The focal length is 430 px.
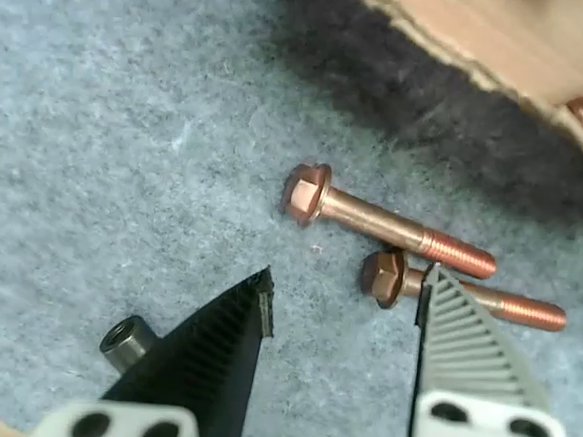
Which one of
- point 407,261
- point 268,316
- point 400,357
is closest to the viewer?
point 268,316

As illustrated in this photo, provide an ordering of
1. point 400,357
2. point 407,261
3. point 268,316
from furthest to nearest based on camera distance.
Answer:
1. point 400,357
2. point 407,261
3. point 268,316

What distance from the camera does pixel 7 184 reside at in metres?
0.144

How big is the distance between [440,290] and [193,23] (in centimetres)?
9.8

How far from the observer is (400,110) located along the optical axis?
129 mm

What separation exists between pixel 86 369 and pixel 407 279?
135 millimetres

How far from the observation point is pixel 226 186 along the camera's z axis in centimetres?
14.1

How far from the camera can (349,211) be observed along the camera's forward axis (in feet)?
0.432

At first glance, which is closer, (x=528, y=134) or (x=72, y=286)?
(x=528, y=134)

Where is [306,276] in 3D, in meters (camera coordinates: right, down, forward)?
(0.005, 0.021, 0.155)

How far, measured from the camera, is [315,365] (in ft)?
0.565

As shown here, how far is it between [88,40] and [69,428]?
0.339 ft

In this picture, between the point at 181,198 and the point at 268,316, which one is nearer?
the point at 268,316

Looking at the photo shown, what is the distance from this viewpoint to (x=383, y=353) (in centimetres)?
16.8

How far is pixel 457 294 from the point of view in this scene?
0.107 metres

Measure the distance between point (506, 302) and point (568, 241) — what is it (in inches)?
1.12

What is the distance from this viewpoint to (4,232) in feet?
0.499

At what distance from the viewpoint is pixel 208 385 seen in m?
0.087

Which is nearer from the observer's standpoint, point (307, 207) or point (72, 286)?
point (307, 207)

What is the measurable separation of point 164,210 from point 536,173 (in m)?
0.121

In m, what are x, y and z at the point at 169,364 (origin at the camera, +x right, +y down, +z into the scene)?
(-0.026, 0.031, 0.091)

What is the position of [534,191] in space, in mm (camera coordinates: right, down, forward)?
(77, -9, 137)

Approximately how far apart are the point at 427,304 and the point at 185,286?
0.297ft
